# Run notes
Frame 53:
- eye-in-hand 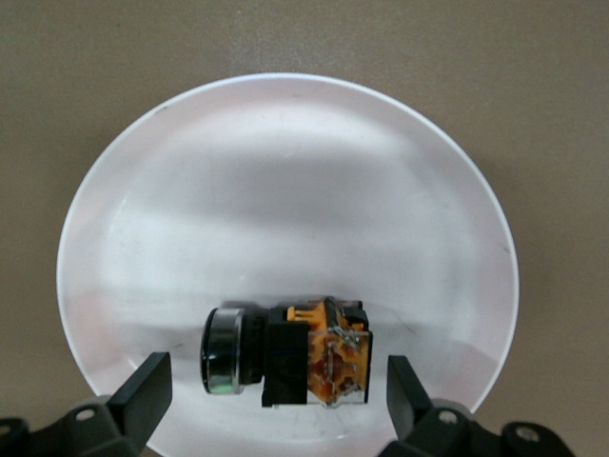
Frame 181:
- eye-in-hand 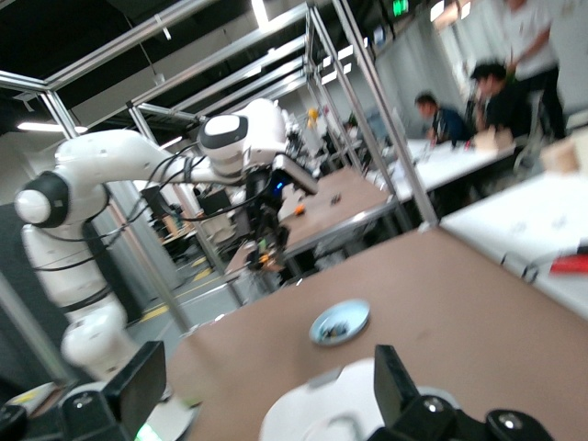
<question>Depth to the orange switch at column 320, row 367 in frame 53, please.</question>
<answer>The orange switch at column 320, row 367 in frame 53 is at a depth of 14.5cm.</answer>
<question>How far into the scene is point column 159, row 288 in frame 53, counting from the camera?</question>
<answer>Looking through the camera, point column 159, row 288 in frame 53 is about 16.4cm away.</answer>
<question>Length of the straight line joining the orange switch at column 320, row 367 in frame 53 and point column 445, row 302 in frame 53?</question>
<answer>Measured point to point, the orange switch at column 320, row 367 in frame 53 and point column 445, row 302 in frame 53 are 6.2cm apart.</answer>
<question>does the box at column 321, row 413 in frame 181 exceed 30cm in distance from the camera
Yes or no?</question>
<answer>Yes</answer>
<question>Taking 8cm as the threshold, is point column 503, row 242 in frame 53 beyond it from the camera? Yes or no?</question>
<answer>Yes</answer>
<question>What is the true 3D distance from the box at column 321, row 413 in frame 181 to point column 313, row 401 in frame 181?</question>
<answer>The distance of the box at column 321, row 413 in frame 181 from point column 313, row 401 in frame 181 is about 3.4cm.</answer>
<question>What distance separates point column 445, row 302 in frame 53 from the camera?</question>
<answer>Along the camera's viewing axis, point column 445, row 302 in frame 53 is 16.0cm out.</answer>
